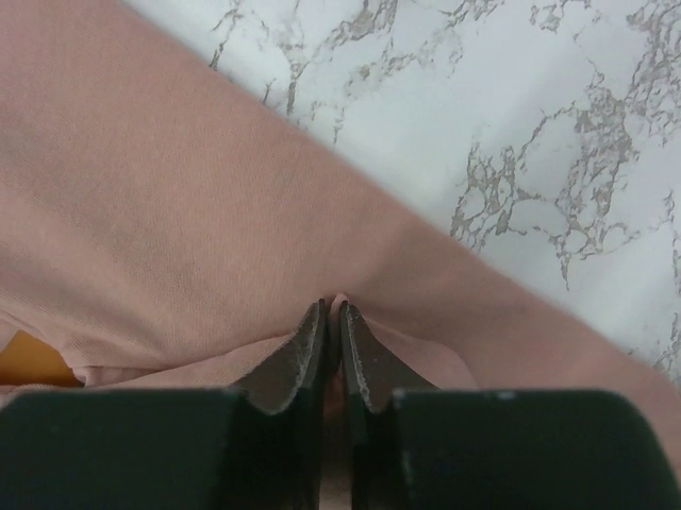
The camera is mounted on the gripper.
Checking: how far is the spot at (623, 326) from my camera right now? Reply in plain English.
The spot at (623, 326) lies at roughly 168 millimeters from the camera.

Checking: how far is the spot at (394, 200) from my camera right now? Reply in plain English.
The spot at (394, 200) lies at roughly 146 millimeters from the camera.

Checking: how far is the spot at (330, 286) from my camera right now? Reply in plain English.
The spot at (330, 286) lies at roughly 149 millimeters from the camera.

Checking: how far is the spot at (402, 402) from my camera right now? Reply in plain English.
The spot at (402, 402) lies at roughly 38 millimeters from the camera.

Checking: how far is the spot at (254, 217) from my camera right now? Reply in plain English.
The spot at (254, 217) lies at roughly 146 millimeters from the camera.

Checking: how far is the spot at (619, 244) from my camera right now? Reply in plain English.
The spot at (619, 244) lies at roughly 163 millimeters from the camera.

